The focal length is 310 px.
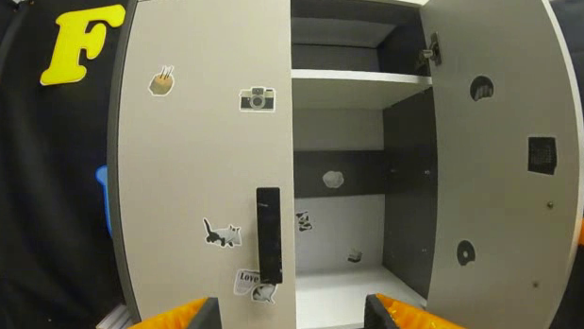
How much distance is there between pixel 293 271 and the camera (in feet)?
1.306

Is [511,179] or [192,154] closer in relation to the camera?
[511,179]

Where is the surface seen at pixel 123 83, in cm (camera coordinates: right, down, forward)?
(-24.3, -13.1, 37.2)

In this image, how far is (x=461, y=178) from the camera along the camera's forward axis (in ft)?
1.240

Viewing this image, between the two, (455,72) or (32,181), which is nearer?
(455,72)

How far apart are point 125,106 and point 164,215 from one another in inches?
7.13

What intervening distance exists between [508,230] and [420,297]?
0.965 feet

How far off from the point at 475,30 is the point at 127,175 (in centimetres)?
52.1

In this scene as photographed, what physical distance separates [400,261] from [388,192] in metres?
0.190

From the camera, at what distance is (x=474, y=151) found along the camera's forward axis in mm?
349

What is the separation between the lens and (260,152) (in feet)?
1.286

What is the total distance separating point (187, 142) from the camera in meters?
0.382

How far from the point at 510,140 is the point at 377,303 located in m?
0.275

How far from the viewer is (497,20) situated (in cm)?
26.1

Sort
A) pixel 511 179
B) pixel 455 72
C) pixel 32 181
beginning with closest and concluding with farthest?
pixel 511 179
pixel 455 72
pixel 32 181

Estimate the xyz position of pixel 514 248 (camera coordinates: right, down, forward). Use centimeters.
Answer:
(25.4, 10.9, 26.4)

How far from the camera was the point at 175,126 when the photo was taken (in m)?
0.380

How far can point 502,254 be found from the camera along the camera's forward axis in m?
0.283

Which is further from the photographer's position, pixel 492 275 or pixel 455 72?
pixel 455 72

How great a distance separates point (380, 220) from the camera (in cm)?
75.5

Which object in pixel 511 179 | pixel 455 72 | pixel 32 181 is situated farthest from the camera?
pixel 32 181

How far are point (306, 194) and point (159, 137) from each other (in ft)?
1.418

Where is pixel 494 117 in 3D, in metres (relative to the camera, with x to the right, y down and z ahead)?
(0.245, -0.063, 0.302)
